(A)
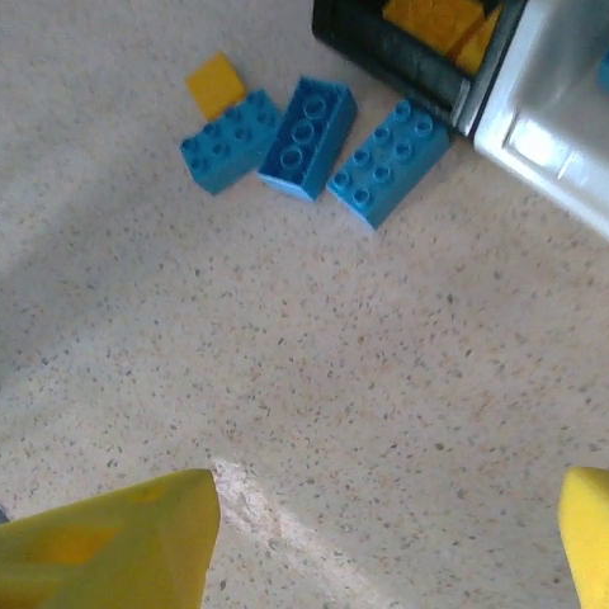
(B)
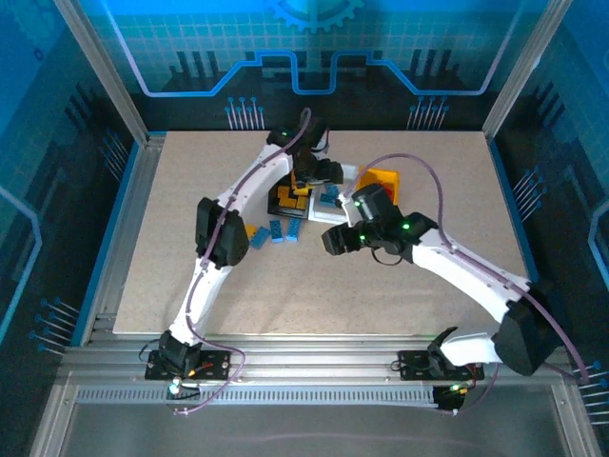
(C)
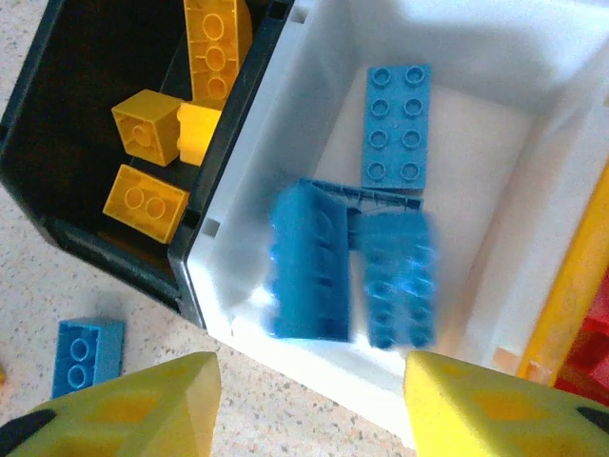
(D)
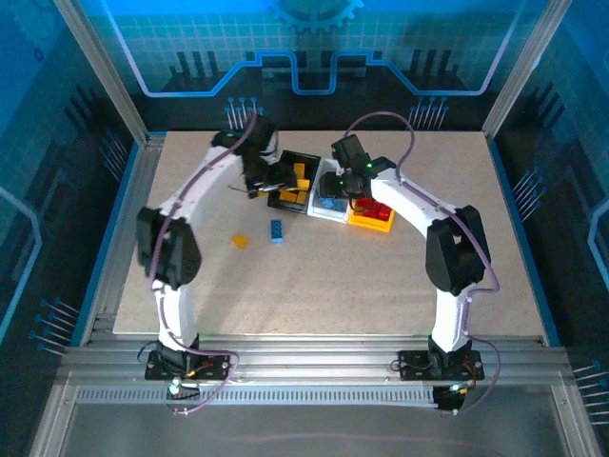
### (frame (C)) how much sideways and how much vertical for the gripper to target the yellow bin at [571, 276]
Approximately 8.0 cm right and 1.0 cm up.

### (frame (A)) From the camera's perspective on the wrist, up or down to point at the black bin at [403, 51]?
Camera frame says up.

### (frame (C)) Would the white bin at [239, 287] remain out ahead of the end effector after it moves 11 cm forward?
No.

